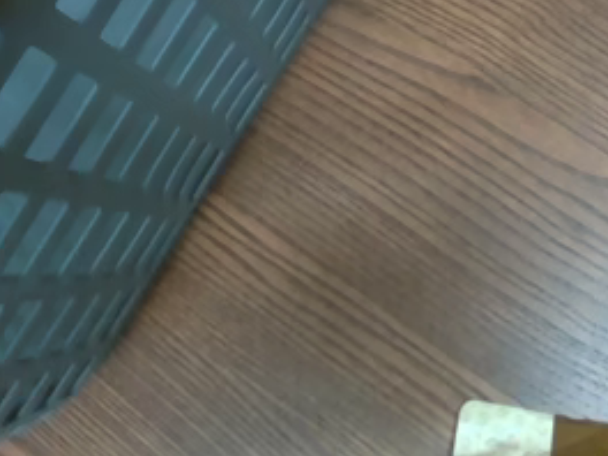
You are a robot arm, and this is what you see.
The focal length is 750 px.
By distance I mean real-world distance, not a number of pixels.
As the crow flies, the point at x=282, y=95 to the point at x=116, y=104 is 6.7 in.
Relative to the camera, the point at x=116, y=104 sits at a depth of 9.1 in.
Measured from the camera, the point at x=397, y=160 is 14.8 in away.
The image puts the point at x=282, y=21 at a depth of 12.8 in.
